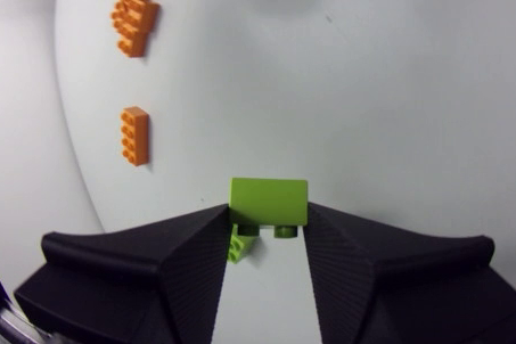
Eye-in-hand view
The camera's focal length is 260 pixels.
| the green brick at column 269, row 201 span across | 1.9 centimeters |
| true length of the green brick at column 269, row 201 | 3.2 centimeters |
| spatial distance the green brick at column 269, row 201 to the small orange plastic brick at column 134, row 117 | 21.3 centimeters |
